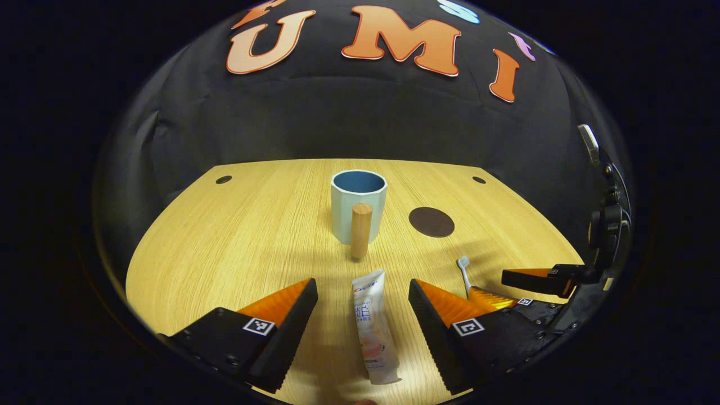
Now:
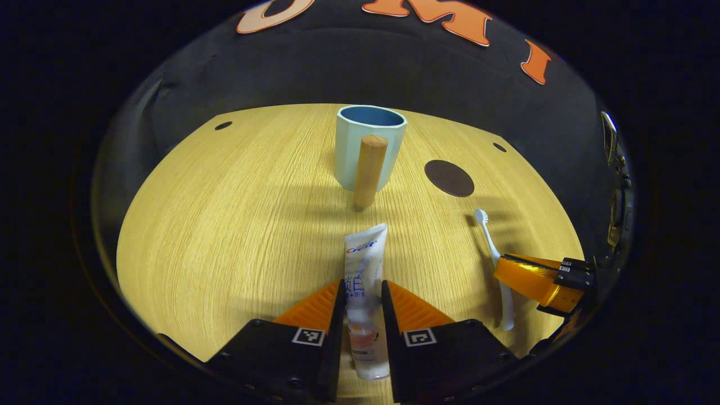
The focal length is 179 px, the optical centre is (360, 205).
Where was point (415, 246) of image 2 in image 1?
[406, 284]
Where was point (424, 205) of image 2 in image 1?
[411, 249]
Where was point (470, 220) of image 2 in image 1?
[453, 257]
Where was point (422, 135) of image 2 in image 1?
[405, 184]
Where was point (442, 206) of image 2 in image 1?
[426, 248]
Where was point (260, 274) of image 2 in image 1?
hidden
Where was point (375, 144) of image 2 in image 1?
[363, 212]
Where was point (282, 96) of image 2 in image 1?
[276, 153]
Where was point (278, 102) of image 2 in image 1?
[273, 158]
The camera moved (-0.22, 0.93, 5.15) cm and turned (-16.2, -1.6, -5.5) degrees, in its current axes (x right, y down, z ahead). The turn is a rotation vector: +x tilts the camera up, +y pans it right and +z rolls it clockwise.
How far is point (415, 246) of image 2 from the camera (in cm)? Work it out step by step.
Same point in image 1: (406, 284)
Lens distortion: too large to triangulate
Depth by eye ~ 18.9 cm
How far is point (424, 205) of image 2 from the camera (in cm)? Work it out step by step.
Same point in image 1: (411, 249)
Lens distortion: too large to triangulate
Depth by eye ~ 23.1 cm
